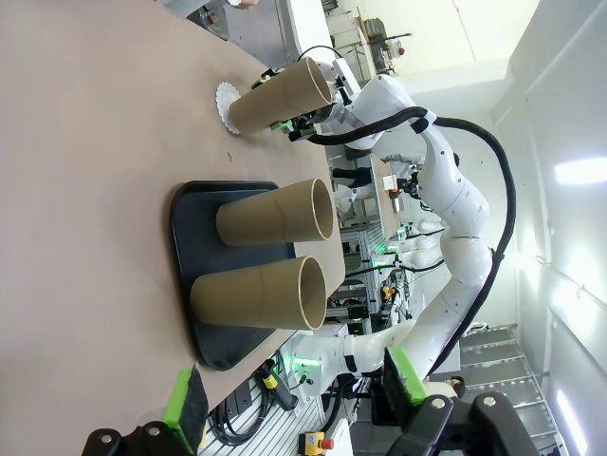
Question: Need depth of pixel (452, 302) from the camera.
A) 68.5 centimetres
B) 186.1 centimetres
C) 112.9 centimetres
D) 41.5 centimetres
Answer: A

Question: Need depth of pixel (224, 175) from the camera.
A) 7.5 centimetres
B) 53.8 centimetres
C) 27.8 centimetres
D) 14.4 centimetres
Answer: B

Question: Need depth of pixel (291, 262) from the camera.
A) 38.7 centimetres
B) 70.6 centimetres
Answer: A

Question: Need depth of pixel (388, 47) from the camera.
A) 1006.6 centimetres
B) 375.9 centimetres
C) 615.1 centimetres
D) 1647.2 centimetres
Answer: B

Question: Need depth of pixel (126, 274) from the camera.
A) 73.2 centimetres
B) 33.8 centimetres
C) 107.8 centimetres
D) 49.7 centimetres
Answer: B

